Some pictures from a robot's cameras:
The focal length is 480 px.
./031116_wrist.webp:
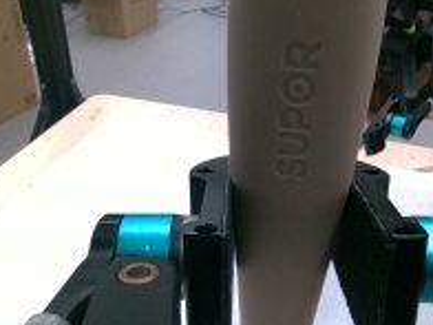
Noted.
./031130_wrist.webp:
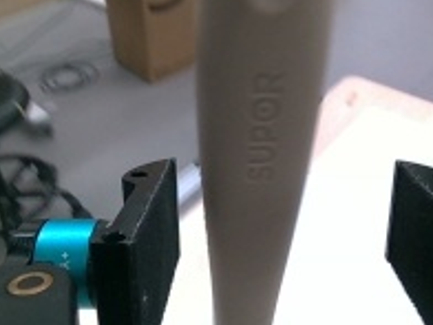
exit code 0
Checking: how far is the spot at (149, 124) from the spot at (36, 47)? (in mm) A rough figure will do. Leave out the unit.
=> 851
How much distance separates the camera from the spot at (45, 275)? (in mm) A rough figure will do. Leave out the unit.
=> 68
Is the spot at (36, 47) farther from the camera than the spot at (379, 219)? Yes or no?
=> Yes.
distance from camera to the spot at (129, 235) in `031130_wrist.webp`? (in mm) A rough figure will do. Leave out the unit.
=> 75
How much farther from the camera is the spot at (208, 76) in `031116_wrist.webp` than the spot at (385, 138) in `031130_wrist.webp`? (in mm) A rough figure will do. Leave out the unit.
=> 1772
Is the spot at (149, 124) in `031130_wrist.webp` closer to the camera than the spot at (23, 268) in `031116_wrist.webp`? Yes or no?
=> No.
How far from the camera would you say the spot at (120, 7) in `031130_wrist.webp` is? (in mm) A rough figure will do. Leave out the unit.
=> 1900
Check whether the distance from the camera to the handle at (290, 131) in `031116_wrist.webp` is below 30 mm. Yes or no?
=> No.
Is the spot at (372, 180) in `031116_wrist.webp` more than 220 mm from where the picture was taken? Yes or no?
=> No.
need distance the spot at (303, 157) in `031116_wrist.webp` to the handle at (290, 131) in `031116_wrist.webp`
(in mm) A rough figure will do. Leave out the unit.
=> 6
